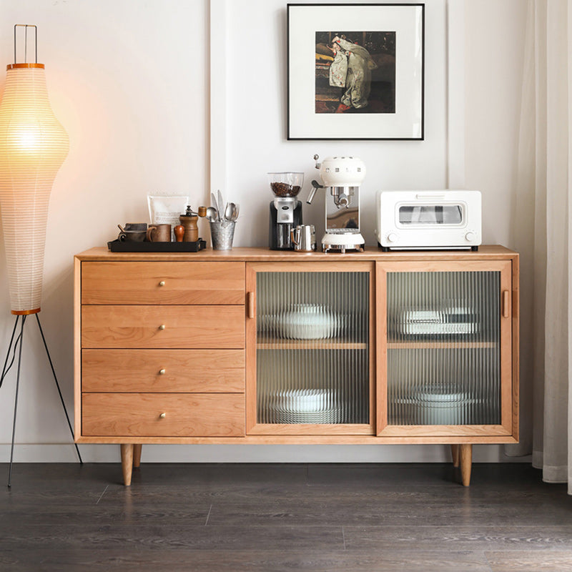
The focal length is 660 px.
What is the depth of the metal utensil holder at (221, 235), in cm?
271.9
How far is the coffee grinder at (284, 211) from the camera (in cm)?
271.7
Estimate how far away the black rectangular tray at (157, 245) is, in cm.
257.6
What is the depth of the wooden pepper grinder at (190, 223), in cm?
267.0
